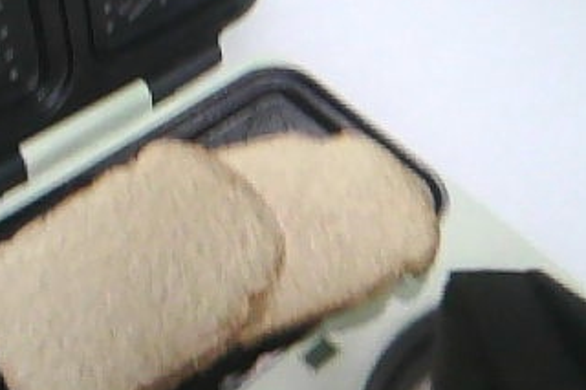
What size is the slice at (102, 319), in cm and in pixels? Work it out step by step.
Real span ≈ 12.9 cm
Edges: (5, 382), (269, 214)
Span in the image = sqrt((269 - 5)^2 + (382 - 214)^2) = 313 px
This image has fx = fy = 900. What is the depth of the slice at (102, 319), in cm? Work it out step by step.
Distance = focal length * real span / span in the image = 900 * 12.9 / 313 = 37.1 cm
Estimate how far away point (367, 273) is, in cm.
40.4
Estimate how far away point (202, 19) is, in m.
0.479
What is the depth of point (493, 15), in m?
0.638
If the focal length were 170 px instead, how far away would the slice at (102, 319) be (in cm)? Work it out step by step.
Distance = focal length * real span / span in the image = 170 * 12.9 / 313 = 7.0 cm
